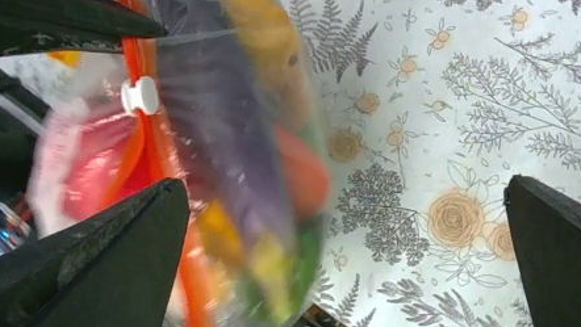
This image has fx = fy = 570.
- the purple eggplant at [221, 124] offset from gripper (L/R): 53 millimeters left
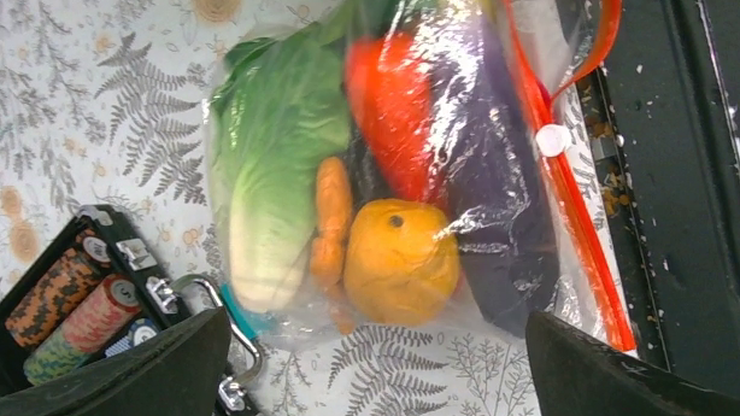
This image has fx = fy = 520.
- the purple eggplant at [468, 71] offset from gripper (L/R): 39 millimeters right
